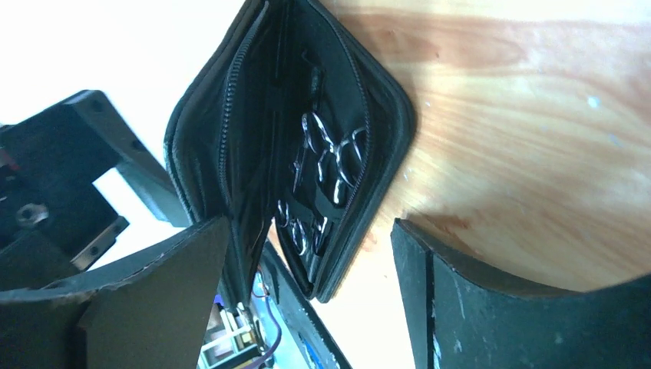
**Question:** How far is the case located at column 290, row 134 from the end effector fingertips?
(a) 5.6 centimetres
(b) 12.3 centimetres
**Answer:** a

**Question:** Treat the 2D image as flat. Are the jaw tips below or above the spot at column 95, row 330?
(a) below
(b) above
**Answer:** b

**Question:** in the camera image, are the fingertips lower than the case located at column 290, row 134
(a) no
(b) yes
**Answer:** b

